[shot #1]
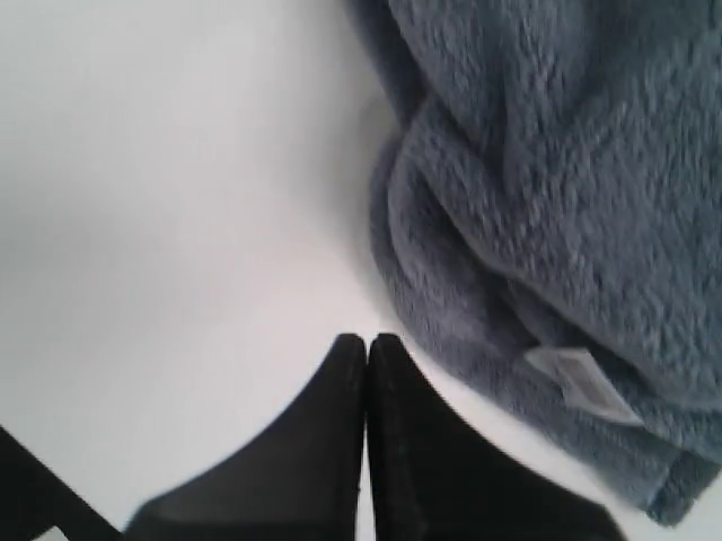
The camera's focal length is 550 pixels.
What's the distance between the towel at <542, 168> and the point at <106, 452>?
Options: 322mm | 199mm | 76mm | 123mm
199mm
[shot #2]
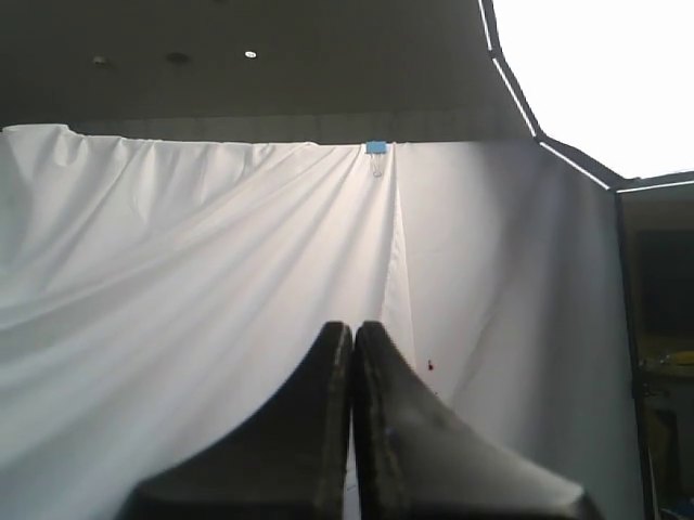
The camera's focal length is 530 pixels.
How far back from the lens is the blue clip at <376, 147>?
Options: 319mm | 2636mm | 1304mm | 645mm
1304mm
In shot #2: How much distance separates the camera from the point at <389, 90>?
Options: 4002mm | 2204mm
4002mm
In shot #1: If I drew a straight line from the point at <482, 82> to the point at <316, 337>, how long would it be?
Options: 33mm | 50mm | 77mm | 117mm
117mm
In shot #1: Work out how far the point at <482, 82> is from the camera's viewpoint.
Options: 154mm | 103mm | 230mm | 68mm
154mm
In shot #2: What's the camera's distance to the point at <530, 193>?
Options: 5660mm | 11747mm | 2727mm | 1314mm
1314mm
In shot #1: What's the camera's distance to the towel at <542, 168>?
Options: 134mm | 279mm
134mm
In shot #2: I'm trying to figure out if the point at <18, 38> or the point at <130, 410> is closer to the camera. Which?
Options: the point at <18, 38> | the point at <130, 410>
the point at <130, 410>
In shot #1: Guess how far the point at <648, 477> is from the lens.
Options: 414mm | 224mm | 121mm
224mm
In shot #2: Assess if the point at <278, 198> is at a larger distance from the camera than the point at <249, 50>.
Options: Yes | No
No
